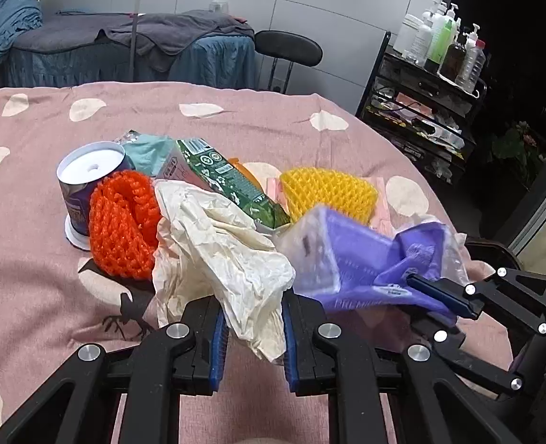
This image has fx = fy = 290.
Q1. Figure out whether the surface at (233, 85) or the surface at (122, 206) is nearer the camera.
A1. The surface at (122, 206)

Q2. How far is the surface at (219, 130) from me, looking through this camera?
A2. About 36.7 cm

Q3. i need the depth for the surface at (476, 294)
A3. About 15.3 cm

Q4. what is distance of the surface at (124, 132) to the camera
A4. About 34.8 cm

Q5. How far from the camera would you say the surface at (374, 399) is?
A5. About 5.3 cm

